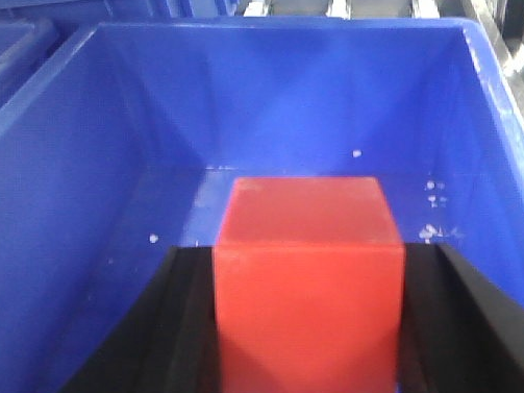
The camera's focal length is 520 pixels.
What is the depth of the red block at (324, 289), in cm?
10.0
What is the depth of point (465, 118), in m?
0.40
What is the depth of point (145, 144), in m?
0.53
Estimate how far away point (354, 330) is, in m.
0.10
